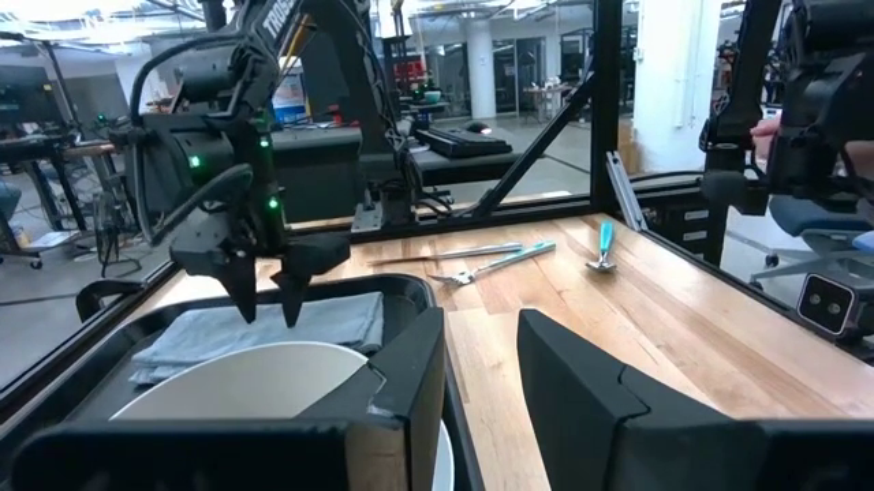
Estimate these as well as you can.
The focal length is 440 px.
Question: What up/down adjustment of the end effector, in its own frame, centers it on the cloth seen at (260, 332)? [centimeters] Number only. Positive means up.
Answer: -18.8

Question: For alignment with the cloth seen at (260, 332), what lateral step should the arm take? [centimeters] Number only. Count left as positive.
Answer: 20.5

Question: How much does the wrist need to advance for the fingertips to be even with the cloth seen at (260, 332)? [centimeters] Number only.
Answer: 31.7

